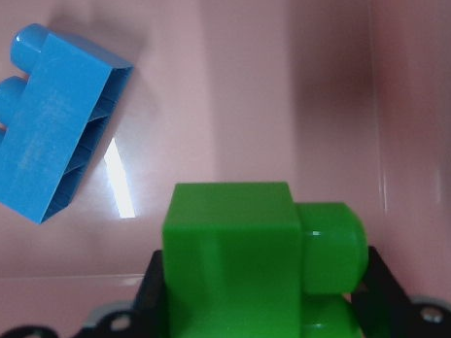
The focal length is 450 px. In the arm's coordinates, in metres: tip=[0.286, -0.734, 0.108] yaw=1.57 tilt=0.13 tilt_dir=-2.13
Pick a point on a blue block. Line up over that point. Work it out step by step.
Blue block: pixel (55, 113)
Going straight down, the gripper lands at: (262, 270)
Error right in the picture ≈ -0.108 m
Error up in the picture ≈ 0.054 m
Picture right, in the arm's axes = (cos(yaw), sin(yaw)) = (cos(1.57), sin(1.57)) = (0.001, 1.000)
Picture up, in the arm's axes = (-sin(yaw), cos(yaw)) = (-1.000, 0.001)
Move = error right · picture right + error up · picture up = -0.108 · (0.001, 1.000) + 0.054 · (-1.000, 0.001) = (-0.054, -0.108) m
Target = tip + move = (0.286, -0.734) + (-0.054, -0.108) = (0.232, -0.842) m
Distance to move = √((-0.054)² + (-0.108)²) = 0.121 m
Lined up to begin with (within 0.02 m)? 0.121 ≥ 0.02, so no
